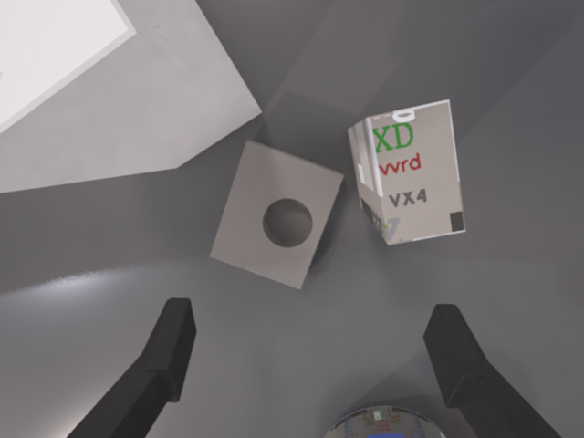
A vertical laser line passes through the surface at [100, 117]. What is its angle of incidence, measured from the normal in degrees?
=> About 90 degrees
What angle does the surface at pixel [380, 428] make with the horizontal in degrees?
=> About 90 degrees
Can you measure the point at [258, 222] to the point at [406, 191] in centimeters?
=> About 9 centimeters
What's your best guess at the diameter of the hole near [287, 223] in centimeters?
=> About 3 centimeters
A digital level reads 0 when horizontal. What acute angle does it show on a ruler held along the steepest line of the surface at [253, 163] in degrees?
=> About 0 degrees
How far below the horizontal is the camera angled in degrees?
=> About 78 degrees
